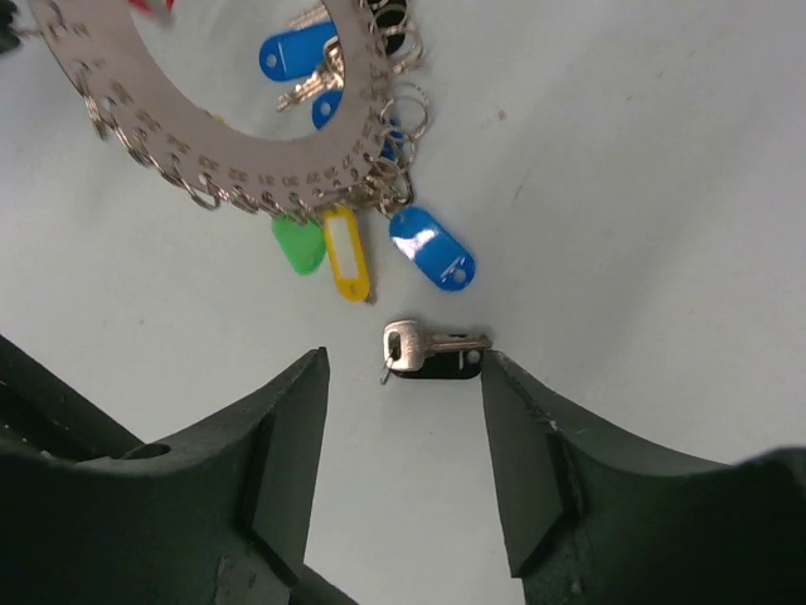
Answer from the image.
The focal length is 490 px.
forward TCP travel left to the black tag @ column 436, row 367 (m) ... 0.050
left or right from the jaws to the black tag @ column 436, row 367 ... right
